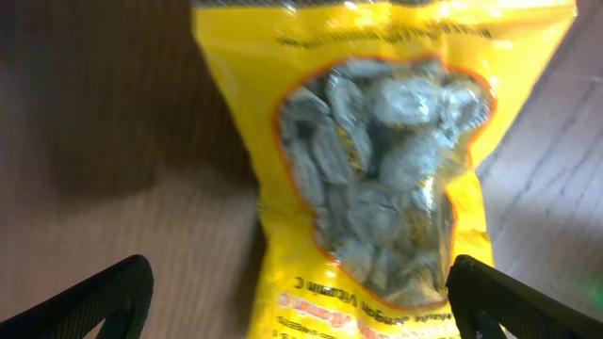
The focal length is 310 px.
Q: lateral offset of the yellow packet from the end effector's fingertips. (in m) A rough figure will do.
0.02 metres to the right
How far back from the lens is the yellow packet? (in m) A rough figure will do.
0.09 metres
